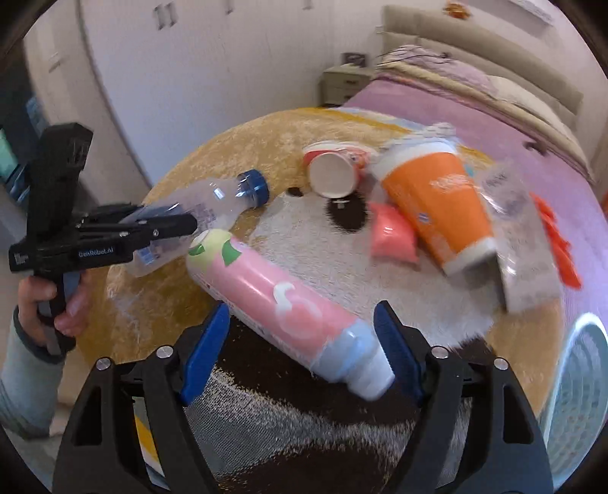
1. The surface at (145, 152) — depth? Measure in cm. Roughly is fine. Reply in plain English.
From the lens, the surface at (145, 152) is about 76 centimeters away.
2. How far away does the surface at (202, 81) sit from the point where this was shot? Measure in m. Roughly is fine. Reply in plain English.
The distance between the lens and the surface at (202, 81) is 0.84 meters.
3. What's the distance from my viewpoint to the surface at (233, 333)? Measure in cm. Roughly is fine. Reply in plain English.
The distance from the camera to the surface at (233, 333) is 17 centimeters.
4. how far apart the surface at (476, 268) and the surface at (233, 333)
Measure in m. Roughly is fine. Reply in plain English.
Taking depth into account, the surface at (476, 268) and the surface at (233, 333) are 0.23 meters apart.
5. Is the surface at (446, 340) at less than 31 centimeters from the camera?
yes
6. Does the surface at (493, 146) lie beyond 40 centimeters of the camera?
yes
